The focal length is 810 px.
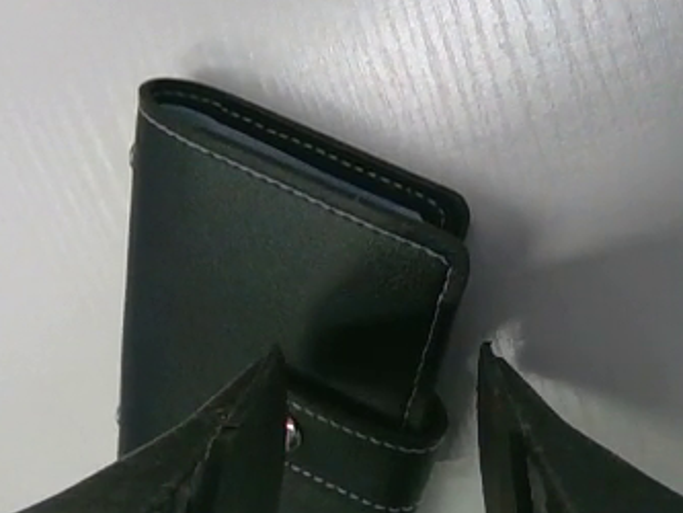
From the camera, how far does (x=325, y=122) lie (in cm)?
15.8

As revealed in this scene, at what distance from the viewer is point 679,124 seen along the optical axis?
12.1 centimetres

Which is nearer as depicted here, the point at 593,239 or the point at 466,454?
the point at 593,239

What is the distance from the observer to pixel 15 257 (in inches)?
9.11

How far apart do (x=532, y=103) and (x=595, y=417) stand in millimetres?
59

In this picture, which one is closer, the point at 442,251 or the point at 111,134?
the point at 442,251

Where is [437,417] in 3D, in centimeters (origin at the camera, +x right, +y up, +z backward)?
(1.9, -3.1, -15.6)

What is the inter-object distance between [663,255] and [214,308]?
88mm

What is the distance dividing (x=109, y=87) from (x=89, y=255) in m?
0.047

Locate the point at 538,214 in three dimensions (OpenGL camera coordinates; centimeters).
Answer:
(3.5, 0.7, -13.9)

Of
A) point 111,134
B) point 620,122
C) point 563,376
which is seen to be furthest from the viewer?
point 111,134

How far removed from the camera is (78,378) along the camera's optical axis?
234 millimetres

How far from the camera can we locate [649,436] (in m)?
0.140

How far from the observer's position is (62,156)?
205 millimetres

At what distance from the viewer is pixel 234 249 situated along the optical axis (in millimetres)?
158

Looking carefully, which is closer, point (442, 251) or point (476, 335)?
point (442, 251)

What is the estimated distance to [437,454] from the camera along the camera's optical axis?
0.556 feet

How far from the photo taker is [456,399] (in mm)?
162

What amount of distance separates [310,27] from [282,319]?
0.055 m

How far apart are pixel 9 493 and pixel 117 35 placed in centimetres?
17.5

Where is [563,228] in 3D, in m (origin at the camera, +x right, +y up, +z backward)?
(0.038, 0.005, -0.137)

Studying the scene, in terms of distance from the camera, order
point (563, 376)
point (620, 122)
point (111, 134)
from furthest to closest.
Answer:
point (111, 134), point (563, 376), point (620, 122)

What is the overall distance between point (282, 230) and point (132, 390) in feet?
0.228
